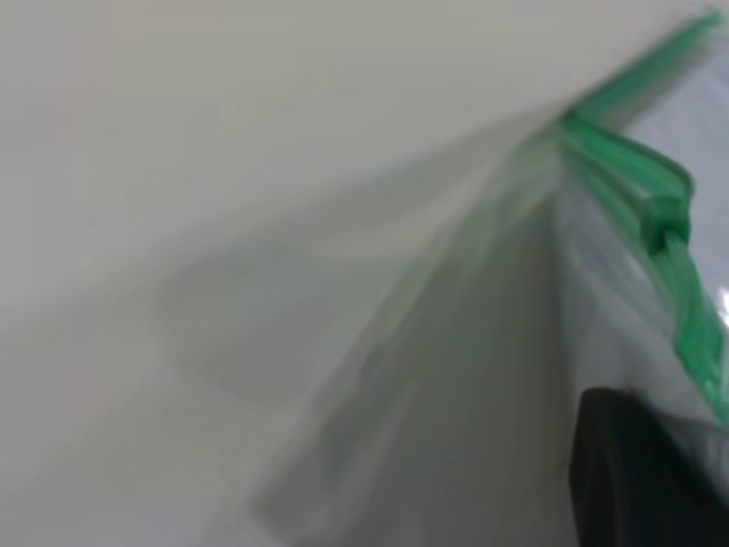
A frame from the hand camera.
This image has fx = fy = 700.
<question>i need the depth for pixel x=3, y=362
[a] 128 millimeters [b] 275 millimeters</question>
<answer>a</answer>
